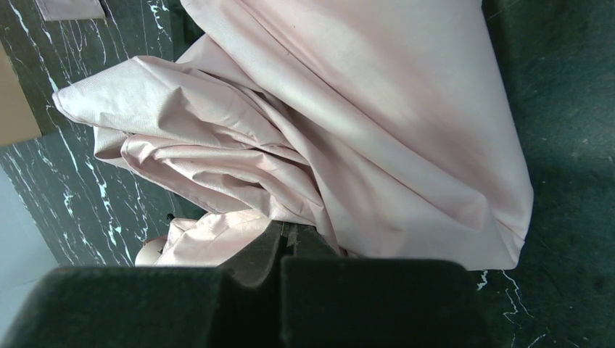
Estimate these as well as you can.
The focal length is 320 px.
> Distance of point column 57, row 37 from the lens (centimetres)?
23.1
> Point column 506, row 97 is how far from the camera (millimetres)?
91
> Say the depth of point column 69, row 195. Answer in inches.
14.8
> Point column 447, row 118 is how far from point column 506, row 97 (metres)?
0.017
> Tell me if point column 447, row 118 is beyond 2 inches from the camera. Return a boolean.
true
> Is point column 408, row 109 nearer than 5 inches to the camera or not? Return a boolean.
true
